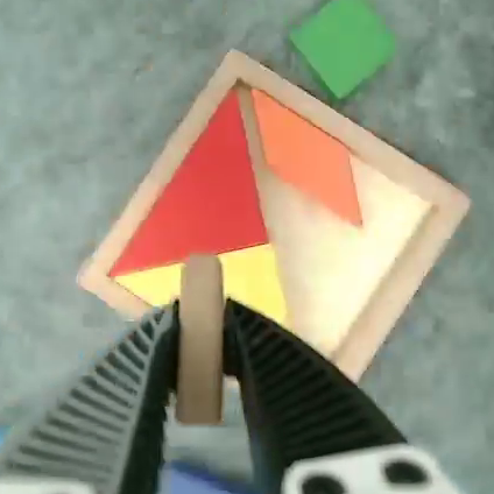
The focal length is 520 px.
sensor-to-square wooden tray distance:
22 centimetres
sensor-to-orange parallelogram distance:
23 centimetres
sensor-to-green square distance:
23 centimetres
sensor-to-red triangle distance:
23 centimetres
